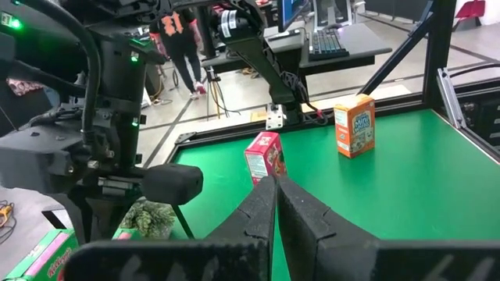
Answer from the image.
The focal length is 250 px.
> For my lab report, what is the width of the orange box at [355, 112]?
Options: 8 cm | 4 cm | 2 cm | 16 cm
8 cm
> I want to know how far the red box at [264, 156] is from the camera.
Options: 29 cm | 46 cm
46 cm
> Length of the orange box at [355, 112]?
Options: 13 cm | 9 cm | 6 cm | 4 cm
13 cm
